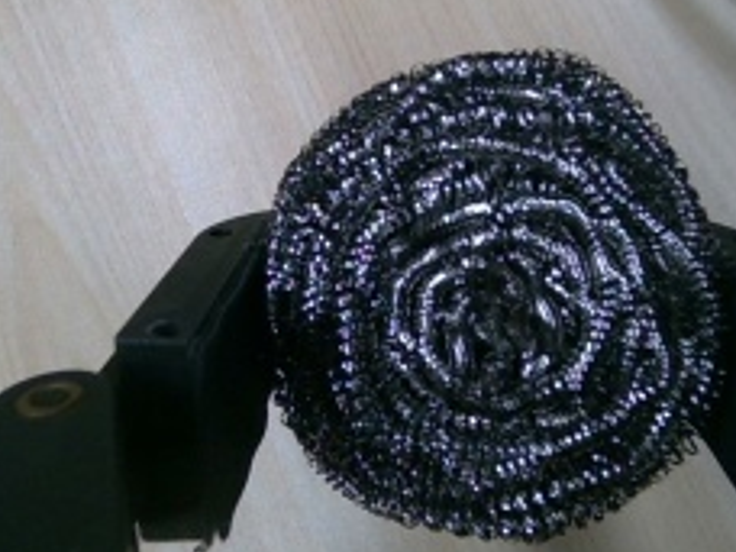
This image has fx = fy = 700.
Question: Looking at the round steel-wool scourer at (492, 276), how wide is it, in mm? Roughly is fine.
Answer: 46

Question: What's the camera's distance to the round steel-wool scourer at (492, 276), in mm? Roughly is fine.
Answer: 69

